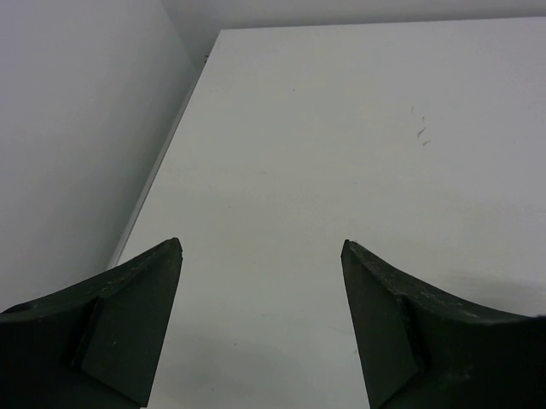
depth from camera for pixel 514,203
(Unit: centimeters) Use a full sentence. In this image, the depth of pixel 514,203 is roughly 35.7 cm.
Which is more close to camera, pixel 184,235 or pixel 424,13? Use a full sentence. Between pixel 424,13 and pixel 184,235, the nearer to the camera turns out to be pixel 184,235.
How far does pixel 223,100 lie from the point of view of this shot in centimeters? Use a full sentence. The camera is separated from pixel 223,100 by 52.7 cm.
